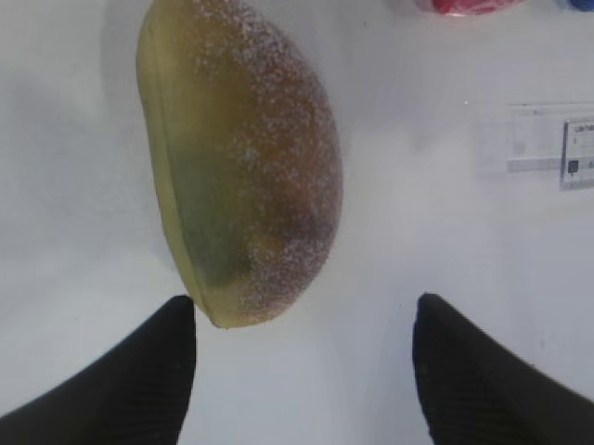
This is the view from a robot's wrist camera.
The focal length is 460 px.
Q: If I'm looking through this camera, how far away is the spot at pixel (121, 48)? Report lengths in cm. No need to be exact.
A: roughly 17 centimeters
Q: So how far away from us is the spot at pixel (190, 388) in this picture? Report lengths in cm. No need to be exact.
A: roughly 11 centimeters
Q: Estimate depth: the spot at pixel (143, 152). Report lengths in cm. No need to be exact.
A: roughly 18 centimeters
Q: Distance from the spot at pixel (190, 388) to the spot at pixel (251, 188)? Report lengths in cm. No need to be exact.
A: roughly 5 centimeters
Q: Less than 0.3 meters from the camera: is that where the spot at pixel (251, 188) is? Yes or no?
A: yes
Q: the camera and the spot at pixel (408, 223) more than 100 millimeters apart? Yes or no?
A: yes
